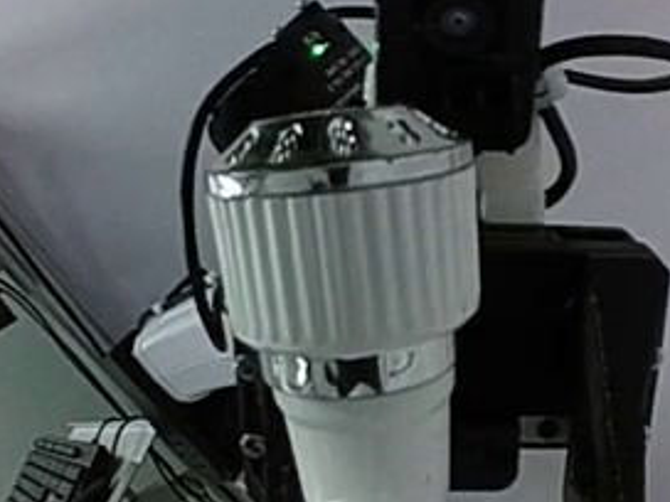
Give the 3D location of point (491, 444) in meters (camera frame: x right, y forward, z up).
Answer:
(0.041, 0.217, -0.051)

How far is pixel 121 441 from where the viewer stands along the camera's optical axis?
0.842 meters

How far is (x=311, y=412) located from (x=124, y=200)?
27.25 inches

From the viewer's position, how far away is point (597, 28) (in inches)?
22.52

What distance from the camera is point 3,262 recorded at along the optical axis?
0.839m

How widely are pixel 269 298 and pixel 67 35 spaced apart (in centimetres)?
68.0

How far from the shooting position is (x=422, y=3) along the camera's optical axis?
17.9 centimetres

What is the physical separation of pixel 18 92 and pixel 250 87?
1.838ft

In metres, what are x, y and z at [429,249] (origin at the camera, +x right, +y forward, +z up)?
(0.012, 0.104, 0.000)

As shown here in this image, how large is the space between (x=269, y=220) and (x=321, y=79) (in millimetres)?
182

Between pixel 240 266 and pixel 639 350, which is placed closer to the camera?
pixel 240 266

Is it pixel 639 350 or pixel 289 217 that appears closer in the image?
pixel 289 217

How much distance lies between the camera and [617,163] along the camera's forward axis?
1.995 ft

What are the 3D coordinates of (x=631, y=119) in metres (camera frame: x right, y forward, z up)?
(0.216, 0.591, 0.098)

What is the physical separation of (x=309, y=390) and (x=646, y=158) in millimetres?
554

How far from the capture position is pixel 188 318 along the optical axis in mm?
479

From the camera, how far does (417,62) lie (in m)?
0.187

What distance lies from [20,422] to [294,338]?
1630 mm

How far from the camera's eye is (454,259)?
0.106 m

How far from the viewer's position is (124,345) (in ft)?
1.759
